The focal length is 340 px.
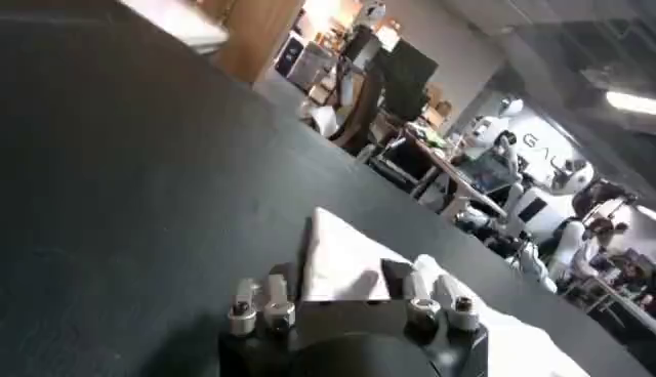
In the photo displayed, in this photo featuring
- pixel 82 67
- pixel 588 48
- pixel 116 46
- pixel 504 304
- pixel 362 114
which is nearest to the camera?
pixel 82 67

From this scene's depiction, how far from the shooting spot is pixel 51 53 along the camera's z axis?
0.928 feet

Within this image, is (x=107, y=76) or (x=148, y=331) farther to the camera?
(x=107, y=76)

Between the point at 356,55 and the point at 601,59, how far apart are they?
4856 mm

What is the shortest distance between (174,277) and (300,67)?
6.514m

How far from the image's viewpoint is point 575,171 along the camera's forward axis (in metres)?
1.985

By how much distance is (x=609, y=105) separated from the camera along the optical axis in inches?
220.72

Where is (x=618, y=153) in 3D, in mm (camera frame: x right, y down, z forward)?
(4977, -605, 5701)

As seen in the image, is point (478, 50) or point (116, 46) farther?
point (478, 50)

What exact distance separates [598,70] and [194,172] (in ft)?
23.911

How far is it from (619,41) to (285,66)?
5.526 metres

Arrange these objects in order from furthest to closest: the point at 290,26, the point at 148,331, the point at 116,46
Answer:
the point at 290,26 → the point at 116,46 → the point at 148,331

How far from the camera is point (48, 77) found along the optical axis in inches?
9.96

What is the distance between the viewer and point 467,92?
20.153 ft

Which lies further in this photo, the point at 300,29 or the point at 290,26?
the point at 300,29

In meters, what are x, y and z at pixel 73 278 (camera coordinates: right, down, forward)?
(-0.109, 0.039, 0.146)

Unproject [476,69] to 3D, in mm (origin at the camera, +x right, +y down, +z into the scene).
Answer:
(2700, -2145, 6032)

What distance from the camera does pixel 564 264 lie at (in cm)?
180.3

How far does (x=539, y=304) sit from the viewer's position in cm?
57.0

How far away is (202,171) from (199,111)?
0.124 meters

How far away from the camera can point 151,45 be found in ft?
1.471

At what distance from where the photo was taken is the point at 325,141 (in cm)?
58.7

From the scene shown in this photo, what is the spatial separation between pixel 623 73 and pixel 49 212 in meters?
7.505
